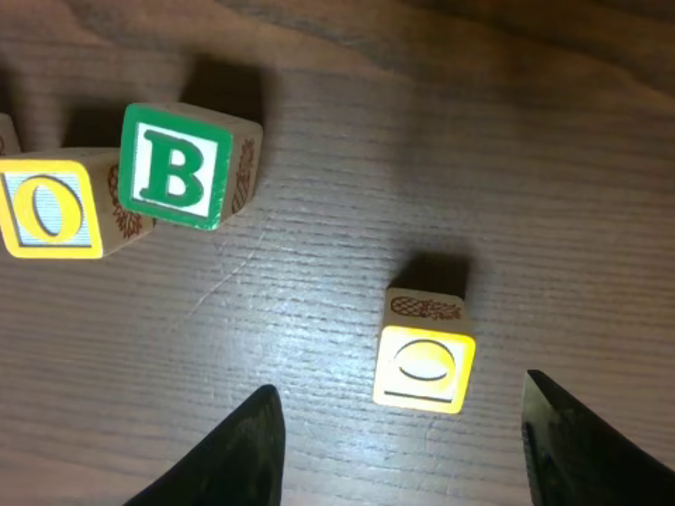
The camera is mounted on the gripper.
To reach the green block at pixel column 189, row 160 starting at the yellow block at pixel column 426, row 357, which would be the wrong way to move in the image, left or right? Right
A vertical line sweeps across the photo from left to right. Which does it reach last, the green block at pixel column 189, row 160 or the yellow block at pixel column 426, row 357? The yellow block
